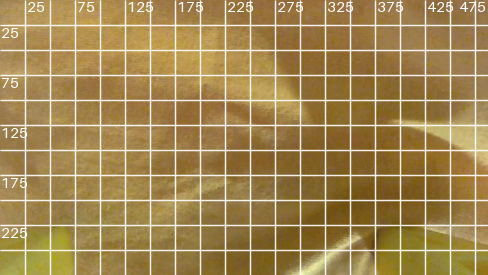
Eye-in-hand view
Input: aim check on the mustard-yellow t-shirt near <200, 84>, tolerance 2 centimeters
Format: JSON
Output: {"result": false}
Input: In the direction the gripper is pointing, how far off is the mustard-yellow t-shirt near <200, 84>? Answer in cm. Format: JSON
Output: {"result_cm": 1}
